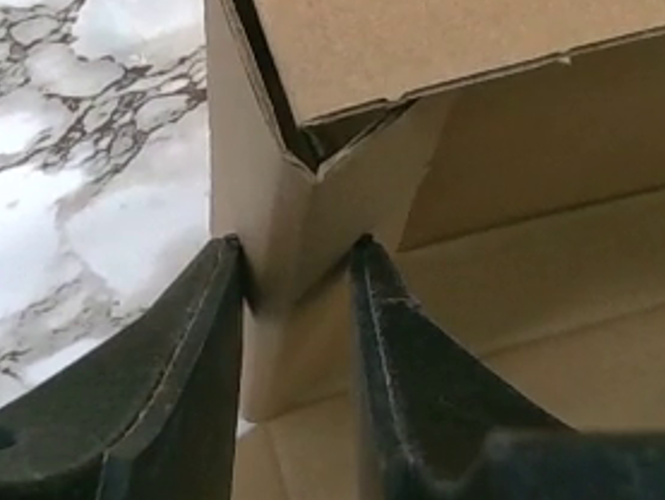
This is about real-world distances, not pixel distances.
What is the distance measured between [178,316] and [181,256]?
0.392 ft

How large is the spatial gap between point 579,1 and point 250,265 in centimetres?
6.6

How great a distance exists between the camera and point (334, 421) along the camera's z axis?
21.7 cm

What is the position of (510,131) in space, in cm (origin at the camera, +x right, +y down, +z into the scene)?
(3.4, -2.3, 17.7)

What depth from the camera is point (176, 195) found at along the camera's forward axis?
0.776 ft

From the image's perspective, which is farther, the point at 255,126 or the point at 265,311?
the point at 265,311

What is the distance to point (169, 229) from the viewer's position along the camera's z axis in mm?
233

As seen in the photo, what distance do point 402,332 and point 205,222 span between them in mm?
135

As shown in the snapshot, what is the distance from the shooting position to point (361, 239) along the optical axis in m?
0.141

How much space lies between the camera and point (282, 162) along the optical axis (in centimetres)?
11.1

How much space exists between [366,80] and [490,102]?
0.210 ft

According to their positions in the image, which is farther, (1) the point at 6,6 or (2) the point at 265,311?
(1) the point at 6,6

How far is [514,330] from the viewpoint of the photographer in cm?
22.7

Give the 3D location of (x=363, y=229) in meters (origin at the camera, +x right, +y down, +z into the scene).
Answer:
(0.005, -0.003, 0.139)

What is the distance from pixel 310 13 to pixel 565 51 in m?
0.030

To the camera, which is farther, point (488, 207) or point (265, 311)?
point (488, 207)

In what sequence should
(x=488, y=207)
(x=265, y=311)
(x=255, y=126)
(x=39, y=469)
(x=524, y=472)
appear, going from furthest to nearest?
(x=488, y=207) → (x=265, y=311) → (x=255, y=126) → (x=39, y=469) → (x=524, y=472)

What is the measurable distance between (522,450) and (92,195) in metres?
0.208

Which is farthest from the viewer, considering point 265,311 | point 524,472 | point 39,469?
point 265,311

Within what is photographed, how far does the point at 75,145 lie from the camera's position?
0.786ft

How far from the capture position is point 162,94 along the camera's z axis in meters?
0.248

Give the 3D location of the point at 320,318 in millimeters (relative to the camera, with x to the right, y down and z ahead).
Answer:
(-2, 11, 165)

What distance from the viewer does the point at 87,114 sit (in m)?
0.243
